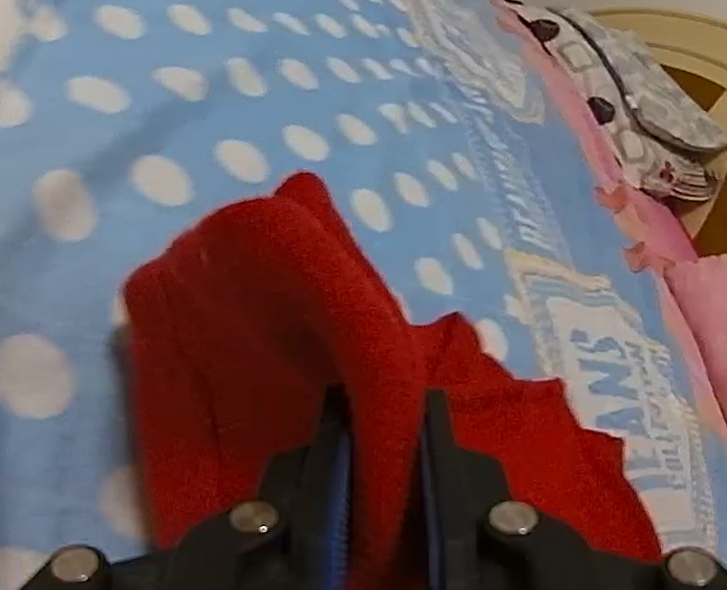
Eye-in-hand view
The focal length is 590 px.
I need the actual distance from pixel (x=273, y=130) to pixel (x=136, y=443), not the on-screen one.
Close to 208 millimetres.
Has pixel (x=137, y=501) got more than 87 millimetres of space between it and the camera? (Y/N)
Y
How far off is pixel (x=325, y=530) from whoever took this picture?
81 millimetres from the camera.
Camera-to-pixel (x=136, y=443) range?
I'd estimate 187 millimetres.
